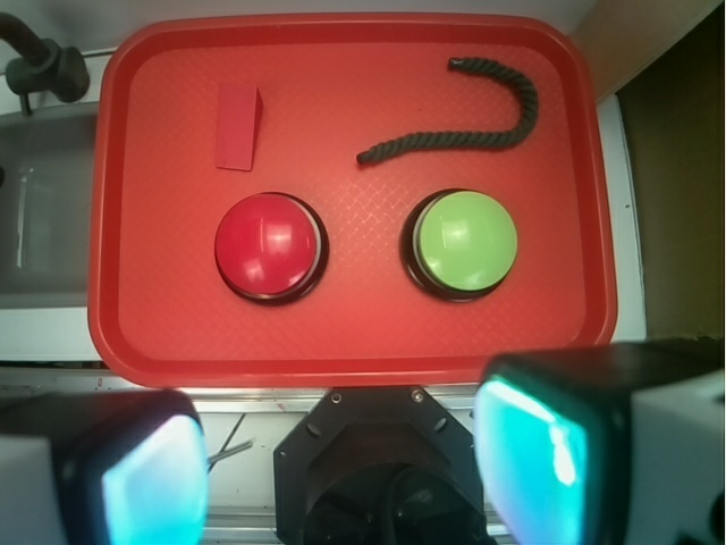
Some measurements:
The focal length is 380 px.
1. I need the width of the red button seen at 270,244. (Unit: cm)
roughly 8.0cm
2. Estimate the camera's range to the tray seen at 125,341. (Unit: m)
roughly 0.293m
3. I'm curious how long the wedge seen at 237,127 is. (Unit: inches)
roughly 2.7in
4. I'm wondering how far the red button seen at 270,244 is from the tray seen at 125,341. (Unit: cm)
roughly 14.5cm
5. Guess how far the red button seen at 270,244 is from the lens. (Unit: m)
roughly 0.272m
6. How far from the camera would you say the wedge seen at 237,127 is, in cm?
roughly 30.1cm
